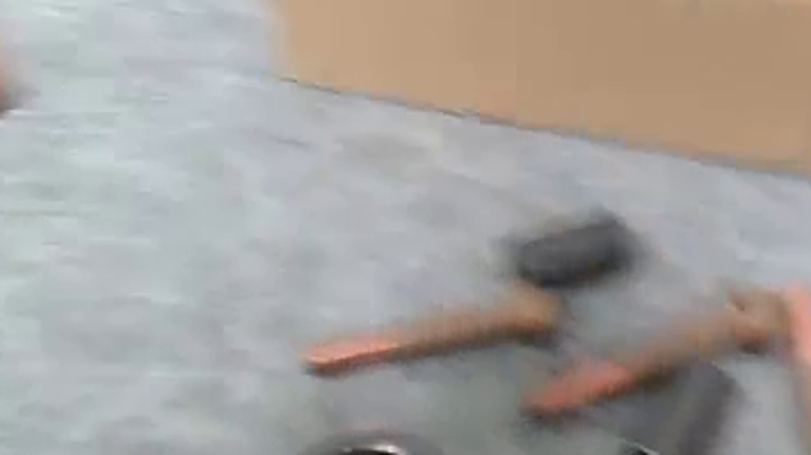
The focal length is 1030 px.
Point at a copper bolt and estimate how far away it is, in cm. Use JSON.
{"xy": [531, 312], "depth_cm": 29.2}
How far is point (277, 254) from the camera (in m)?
0.331
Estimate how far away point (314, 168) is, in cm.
35.2
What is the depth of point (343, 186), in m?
0.346
